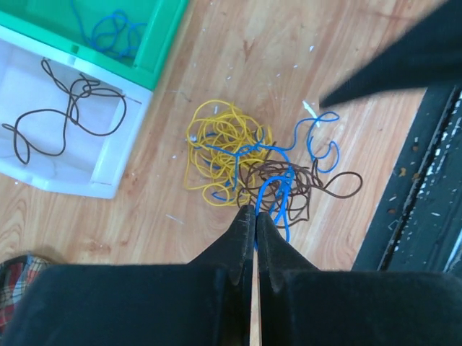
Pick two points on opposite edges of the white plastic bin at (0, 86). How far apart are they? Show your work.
Physical size ≈ 11.8 cm
Edge pixels: (0, 171), (51, 47)
Size in the image = sqrt((51 - 0)^2 + (171 - 47)^2) = 134 px
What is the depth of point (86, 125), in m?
0.347
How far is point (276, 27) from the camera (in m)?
0.343
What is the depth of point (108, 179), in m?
0.316
